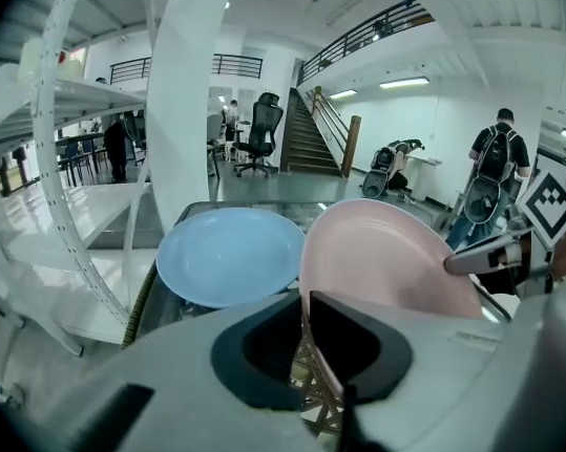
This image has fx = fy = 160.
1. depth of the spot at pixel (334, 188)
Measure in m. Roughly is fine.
2.21 m
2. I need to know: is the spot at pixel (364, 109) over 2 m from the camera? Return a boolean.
true
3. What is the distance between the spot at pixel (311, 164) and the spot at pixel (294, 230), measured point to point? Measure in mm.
3071 mm
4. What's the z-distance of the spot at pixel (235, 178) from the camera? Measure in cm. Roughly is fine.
209 cm
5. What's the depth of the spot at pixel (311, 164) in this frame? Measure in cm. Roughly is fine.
305 cm
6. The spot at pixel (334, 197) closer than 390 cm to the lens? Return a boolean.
true
